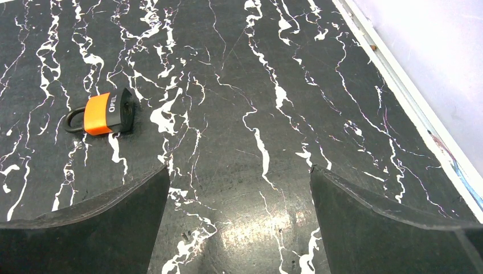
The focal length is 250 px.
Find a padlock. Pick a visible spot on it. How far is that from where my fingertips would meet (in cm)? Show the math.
Where the fingertips would meet: at (228, 168), depth ≈ 14.9 cm
Padlock: at (107, 111), depth ≈ 24.2 cm
Forward = object depth − fingertip depth = 24.2 − 14.9 = 9.3 cm
Right of the fingertips ≈ -12.4 cm
Down from the fingertips ≈ -4.6 cm
Straight-line distance = √(forward² + right² + down²) = √(9.3² + (-12.4)² + (-4.6)²) = 16.2 cm
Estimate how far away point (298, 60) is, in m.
0.280
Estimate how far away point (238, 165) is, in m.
0.229
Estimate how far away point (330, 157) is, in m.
0.225
